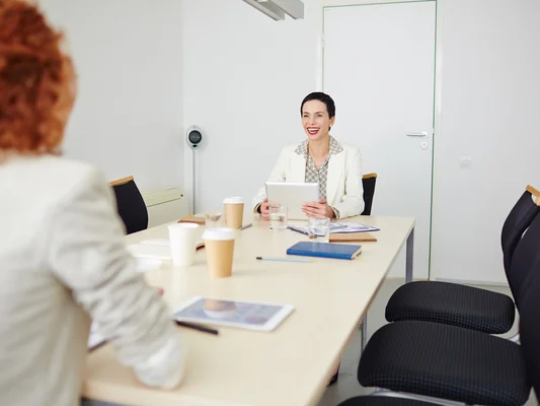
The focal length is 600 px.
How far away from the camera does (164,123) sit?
518 cm

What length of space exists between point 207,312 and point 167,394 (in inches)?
15.5

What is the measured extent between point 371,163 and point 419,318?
282 centimetres

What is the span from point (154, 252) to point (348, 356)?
146 centimetres

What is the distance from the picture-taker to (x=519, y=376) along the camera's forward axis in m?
1.58

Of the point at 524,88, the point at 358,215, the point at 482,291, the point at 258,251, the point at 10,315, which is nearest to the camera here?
the point at 10,315

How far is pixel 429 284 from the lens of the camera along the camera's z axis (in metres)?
2.57

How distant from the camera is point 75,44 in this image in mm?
3900

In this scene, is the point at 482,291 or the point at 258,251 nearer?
the point at 258,251

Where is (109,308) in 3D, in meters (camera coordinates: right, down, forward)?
(-0.23, 0.15, 0.86)

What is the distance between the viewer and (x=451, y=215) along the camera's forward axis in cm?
478

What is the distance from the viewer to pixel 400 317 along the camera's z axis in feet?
7.41

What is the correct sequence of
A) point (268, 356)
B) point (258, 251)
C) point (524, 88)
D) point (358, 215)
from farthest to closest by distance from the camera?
point (524, 88) → point (358, 215) → point (258, 251) → point (268, 356)

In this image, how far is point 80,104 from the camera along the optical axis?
3.96 metres

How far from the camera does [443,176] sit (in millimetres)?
4762

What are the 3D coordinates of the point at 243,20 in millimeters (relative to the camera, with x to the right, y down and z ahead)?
(-230, -1586, 5204)

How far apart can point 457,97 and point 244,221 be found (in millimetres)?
2584

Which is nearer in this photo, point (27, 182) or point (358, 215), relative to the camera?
point (27, 182)

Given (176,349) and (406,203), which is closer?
(176,349)

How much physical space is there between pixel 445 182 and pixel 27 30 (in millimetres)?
4301

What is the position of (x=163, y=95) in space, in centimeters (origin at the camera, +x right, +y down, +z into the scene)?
(-92, -92, 514)

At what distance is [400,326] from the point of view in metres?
1.95

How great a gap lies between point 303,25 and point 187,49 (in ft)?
3.63
